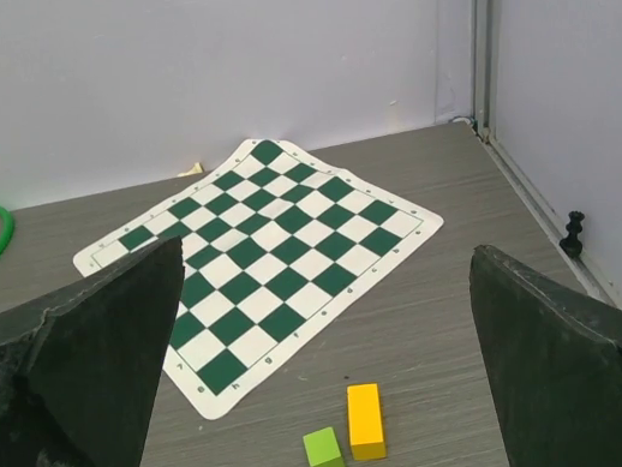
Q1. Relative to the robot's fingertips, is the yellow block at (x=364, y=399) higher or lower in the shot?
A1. lower

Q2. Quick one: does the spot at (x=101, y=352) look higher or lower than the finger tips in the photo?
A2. lower

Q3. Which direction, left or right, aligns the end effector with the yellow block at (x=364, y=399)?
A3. right

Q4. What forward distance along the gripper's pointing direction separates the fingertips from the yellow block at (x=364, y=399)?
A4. 5.5 cm

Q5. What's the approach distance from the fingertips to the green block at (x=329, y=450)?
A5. 1.5 cm

